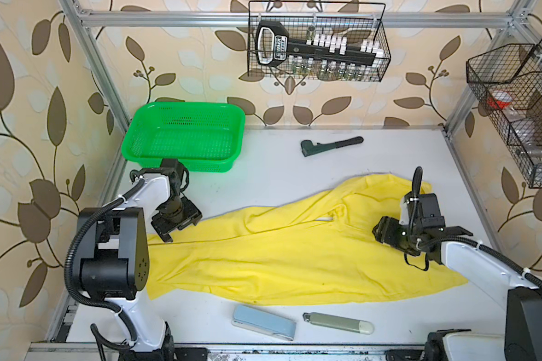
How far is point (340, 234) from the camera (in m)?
0.948
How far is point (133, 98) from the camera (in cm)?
117.5
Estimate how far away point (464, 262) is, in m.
0.582
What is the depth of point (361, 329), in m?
0.796
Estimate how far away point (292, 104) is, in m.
1.193
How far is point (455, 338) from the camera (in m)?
0.626
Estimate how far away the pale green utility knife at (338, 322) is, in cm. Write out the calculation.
Real span ~ 16.9 cm
Opposite edges: (302, 317), (373, 328)
Span in pixels = sqrt((373 - 302)**2 + (328 - 317)**2) = 72 px
Focal length ~ 340 px
Depth = focal length * real span / span in pixels = 340 * 16.9 / 72 = 79.8 cm
